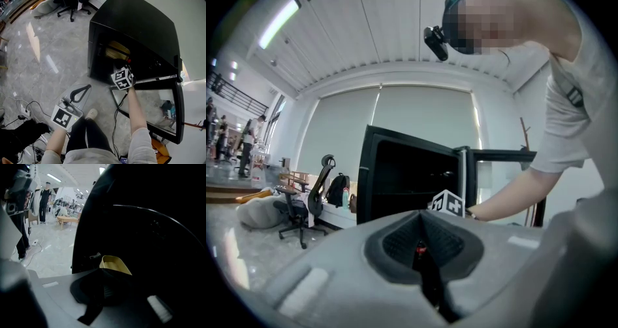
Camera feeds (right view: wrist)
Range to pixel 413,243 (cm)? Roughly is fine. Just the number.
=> 9
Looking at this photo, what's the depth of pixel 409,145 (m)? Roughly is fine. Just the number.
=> 0.30
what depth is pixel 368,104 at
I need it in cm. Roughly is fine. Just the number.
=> 160
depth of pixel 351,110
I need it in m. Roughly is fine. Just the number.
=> 1.61
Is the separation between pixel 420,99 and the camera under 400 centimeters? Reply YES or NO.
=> YES
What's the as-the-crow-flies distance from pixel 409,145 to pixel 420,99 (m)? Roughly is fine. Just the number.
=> 1.69
